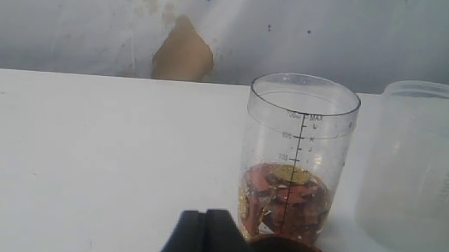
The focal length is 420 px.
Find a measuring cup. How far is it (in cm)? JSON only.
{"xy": [303, 114], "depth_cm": 30.0}
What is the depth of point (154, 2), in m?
0.714
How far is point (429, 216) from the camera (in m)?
0.380
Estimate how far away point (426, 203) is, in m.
0.374
